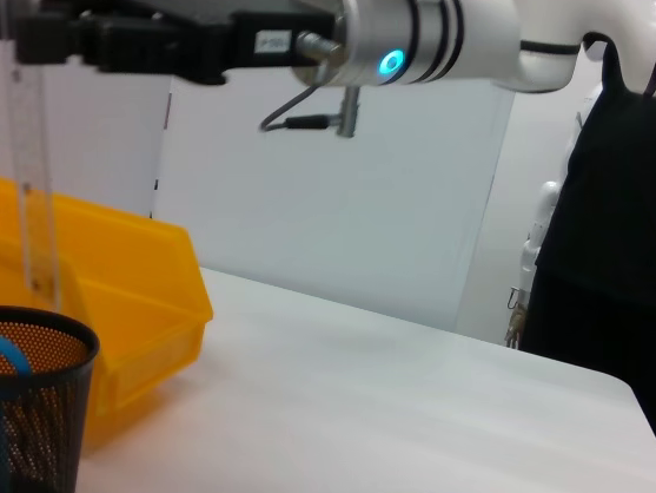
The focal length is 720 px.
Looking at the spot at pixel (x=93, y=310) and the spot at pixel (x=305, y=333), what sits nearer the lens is the spot at pixel (x=93, y=310).
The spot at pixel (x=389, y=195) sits eighty-four centimetres from the camera.
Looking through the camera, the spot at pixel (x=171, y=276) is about fifty-four centimetres away.
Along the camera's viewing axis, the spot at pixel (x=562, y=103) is two hundred twenty-six centimetres out.
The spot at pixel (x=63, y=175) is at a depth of seventy centimetres.
